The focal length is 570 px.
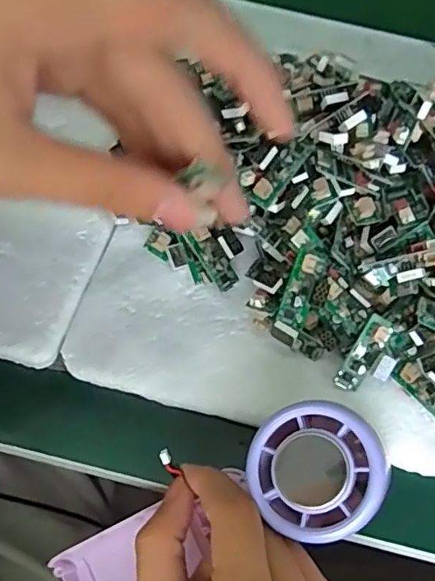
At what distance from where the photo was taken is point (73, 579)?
26.3 centimetres

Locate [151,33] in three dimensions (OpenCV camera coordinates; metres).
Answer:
(-0.016, -0.068, 0.173)

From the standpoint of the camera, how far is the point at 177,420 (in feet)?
1.066

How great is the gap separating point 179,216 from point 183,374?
0.105m

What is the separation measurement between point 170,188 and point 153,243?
0.112 metres

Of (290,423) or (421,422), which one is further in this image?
(421,422)

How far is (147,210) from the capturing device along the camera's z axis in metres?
0.204

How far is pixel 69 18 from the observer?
0.165 meters

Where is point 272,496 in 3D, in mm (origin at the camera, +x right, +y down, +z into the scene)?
(22, 83, 217)

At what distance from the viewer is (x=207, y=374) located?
286 mm

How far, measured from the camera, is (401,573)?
19.06 inches

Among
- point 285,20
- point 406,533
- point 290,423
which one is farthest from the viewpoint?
point 285,20

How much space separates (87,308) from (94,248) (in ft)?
0.120

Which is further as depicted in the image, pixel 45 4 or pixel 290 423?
pixel 290 423

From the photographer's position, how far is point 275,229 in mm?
311

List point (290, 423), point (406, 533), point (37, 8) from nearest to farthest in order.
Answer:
point (37, 8) < point (290, 423) < point (406, 533)

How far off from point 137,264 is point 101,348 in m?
0.050

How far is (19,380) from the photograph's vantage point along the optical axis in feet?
1.059

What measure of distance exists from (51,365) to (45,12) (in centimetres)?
18.1

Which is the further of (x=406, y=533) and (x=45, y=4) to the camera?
(x=406, y=533)

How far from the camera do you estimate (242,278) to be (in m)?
0.309

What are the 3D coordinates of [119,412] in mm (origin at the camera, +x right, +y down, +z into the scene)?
(-56, 72, 327)

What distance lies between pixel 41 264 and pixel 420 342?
0.205 metres
